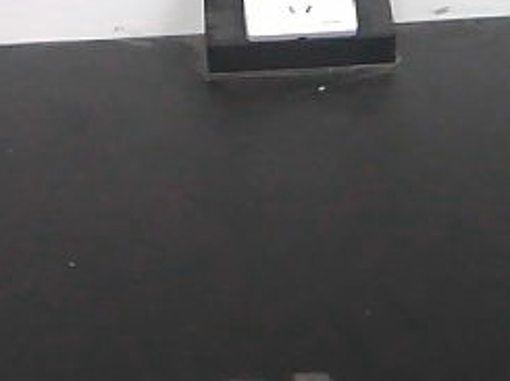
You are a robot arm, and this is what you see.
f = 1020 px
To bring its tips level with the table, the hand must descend 225 millimeters.
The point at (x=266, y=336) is 0 millimeters above the table.
